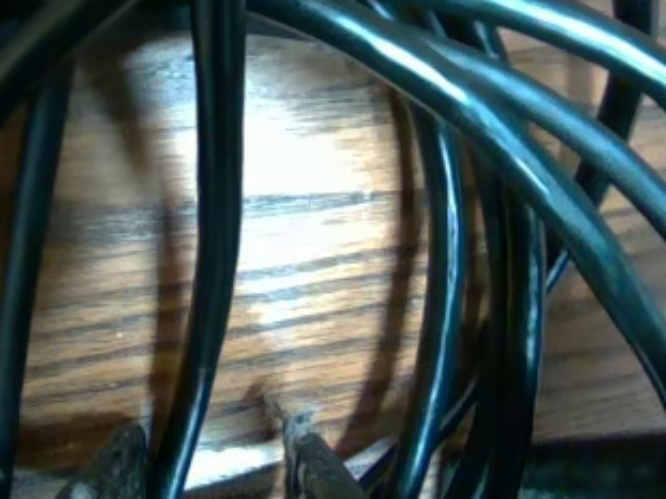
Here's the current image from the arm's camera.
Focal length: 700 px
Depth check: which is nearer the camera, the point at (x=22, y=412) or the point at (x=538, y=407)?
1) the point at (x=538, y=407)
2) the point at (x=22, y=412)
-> 2
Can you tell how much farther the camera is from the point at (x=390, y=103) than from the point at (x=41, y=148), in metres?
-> 0.021 meters.
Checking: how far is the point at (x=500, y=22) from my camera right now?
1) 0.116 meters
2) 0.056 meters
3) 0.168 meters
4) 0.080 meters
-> 4
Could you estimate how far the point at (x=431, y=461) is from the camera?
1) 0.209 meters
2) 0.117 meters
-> 2
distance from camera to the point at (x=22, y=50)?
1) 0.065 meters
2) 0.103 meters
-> 1
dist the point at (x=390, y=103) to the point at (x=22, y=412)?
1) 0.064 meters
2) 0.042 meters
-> 1
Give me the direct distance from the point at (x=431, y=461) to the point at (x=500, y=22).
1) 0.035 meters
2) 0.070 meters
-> 2
